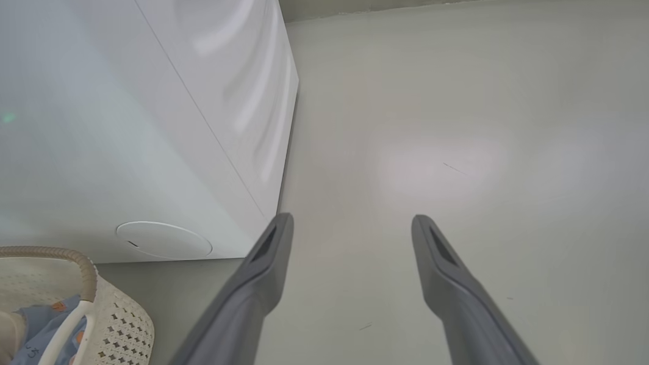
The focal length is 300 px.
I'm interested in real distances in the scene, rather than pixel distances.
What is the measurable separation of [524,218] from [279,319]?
316 mm

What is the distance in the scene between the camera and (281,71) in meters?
0.488

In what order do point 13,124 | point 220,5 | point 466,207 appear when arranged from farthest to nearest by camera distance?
point 466,207
point 220,5
point 13,124

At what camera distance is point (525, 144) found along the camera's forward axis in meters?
0.416

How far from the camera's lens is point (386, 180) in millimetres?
430

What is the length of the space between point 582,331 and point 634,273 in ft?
0.301

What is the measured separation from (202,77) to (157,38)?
55 millimetres

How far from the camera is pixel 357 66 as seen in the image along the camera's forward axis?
62.4cm

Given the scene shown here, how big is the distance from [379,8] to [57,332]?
0.853 meters

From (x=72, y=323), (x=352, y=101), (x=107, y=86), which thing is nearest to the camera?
(x=107, y=86)

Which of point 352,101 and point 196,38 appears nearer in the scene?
point 196,38

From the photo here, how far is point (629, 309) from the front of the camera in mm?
270

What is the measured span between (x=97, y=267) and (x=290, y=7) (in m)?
0.717

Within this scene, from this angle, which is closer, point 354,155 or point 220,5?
point 220,5

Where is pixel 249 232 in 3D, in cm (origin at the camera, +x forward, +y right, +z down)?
(32.9, -8.0, 5.4)

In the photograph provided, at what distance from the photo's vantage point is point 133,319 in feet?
1.051

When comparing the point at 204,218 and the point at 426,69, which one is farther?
the point at 426,69

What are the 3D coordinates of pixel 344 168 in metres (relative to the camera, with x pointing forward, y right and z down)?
(0.460, 0.032, -0.020)

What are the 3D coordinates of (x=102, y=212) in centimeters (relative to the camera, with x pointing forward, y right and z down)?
(29.5, -21.2, 2.9)

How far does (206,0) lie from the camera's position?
0.872ft

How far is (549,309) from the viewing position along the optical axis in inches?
11.35

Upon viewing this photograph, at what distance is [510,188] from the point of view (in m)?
0.378

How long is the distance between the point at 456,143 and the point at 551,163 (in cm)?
12.8
